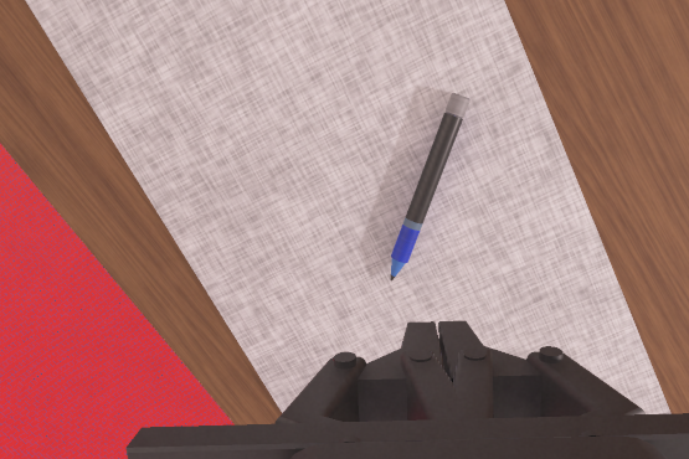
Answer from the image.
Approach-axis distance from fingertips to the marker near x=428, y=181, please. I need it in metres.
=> 0.22 m or so.
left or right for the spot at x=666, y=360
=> Going by the photo, right.
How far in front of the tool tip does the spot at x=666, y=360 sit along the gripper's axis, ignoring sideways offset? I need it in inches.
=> Looks like 9 in.
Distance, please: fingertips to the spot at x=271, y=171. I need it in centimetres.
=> approx 25 cm
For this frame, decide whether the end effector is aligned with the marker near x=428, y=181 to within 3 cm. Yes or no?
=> Yes
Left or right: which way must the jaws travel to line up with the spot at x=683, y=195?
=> My answer: right.
